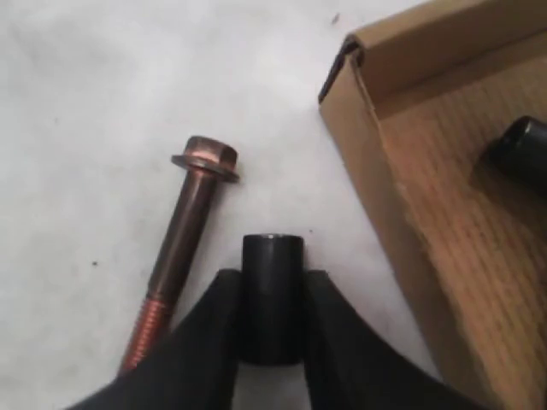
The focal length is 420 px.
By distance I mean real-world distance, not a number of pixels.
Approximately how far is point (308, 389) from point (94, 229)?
2.90 inches

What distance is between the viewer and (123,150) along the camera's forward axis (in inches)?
4.97

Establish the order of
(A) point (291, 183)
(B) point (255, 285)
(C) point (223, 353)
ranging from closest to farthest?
1. (C) point (223, 353)
2. (B) point (255, 285)
3. (A) point (291, 183)

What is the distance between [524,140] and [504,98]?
1.05 inches

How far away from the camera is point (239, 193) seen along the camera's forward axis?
0.421 feet

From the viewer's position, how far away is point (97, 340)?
0.382ft

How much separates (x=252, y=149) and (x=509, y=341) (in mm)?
98

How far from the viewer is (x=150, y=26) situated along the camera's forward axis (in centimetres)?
13.5

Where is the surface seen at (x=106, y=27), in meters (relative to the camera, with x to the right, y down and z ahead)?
(-0.053, -0.050, 0.133)

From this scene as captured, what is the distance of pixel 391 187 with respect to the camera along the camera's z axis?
0.103 metres

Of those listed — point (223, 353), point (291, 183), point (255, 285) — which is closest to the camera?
point (223, 353)

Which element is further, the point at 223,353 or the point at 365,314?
the point at 365,314

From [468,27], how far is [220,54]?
0.243 feet

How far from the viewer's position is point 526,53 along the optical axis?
0.148m

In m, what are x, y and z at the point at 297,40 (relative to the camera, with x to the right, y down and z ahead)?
(0.007, -0.049, 0.140)

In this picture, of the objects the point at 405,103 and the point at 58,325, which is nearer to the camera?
the point at 58,325

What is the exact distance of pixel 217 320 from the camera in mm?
88

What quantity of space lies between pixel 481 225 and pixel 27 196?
0.137m

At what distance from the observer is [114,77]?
0.130m

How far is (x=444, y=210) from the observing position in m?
0.134

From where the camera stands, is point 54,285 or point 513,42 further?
point 513,42

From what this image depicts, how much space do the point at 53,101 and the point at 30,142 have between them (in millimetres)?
14

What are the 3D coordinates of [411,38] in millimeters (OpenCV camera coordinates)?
(35, -38, 108)
